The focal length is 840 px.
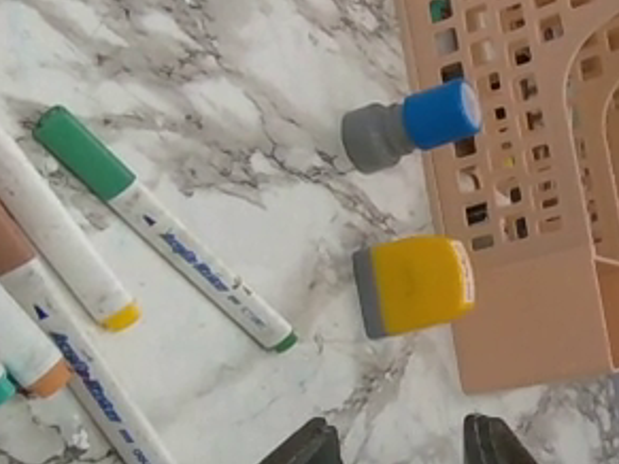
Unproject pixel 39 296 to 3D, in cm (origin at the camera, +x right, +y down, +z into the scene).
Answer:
(-7.4, 1.9, 24.4)

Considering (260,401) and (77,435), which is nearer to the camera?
(77,435)

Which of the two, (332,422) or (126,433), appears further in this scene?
(332,422)

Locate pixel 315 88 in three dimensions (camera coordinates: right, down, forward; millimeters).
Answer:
(5, -68, 413)

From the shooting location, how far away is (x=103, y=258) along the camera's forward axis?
278mm

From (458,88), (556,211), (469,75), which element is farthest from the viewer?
(469,75)

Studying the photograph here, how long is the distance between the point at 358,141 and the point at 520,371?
0.15 meters

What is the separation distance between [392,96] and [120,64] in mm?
208

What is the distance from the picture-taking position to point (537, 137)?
454 mm

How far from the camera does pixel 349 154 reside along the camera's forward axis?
421 mm

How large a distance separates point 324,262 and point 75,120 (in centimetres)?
14.2

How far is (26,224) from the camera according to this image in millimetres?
253

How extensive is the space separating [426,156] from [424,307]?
5.38 inches

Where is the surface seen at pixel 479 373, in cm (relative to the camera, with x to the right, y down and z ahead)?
(9.6, 8.0, 46.1)

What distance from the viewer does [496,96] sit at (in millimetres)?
473

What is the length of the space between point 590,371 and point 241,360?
0.668 ft

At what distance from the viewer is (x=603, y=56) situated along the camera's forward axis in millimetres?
518

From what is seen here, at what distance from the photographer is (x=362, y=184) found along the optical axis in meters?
0.43

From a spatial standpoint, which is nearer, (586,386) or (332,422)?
(332,422)

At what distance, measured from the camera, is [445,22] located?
49.6 centimetres

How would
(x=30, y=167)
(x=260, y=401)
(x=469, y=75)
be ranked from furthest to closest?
(x=469, y=75) > (x=260, y=401) > (x=30, y=167)

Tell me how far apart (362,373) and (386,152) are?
11.0cm

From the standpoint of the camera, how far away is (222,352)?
0.31 metres
